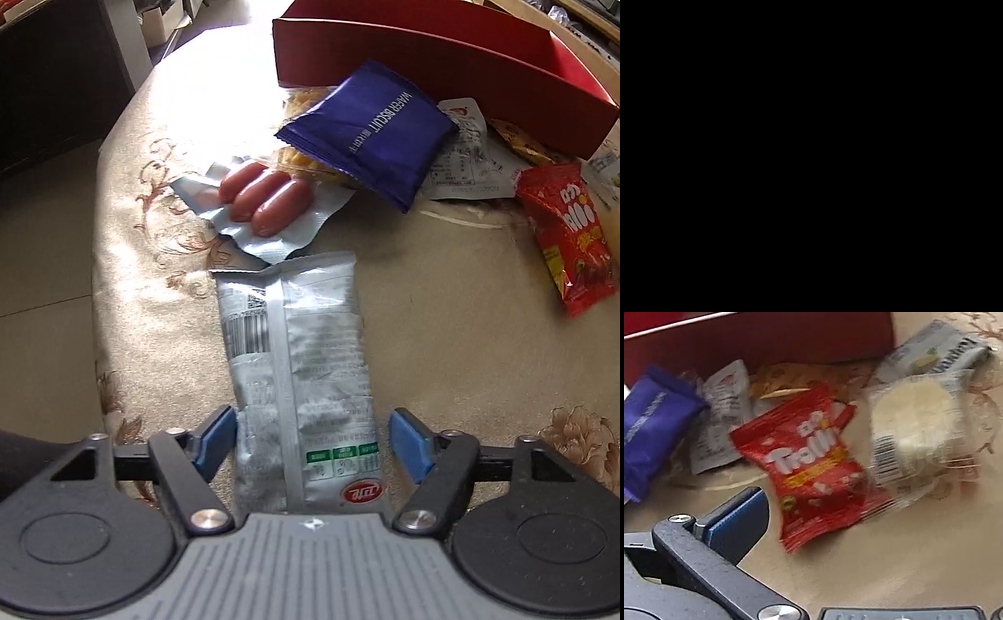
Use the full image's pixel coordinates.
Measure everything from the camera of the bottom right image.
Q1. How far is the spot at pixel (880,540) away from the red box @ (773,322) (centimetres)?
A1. Roughly 18.0 centimetres in a straight line.

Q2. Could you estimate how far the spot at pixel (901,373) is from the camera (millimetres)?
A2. I'd estimate 293 millimetres.

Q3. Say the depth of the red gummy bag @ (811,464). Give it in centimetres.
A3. I'd say 26.6 centimetres.

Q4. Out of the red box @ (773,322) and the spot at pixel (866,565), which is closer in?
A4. The spot at pixel (866,565), by the look of it.

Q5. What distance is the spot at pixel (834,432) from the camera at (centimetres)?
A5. The camera is 26.9 centimetres from the spot at pixel (834,432).

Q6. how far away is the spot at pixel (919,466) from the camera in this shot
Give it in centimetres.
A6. The camera is 22.4 centimetres from the spot at pixel (919,466).

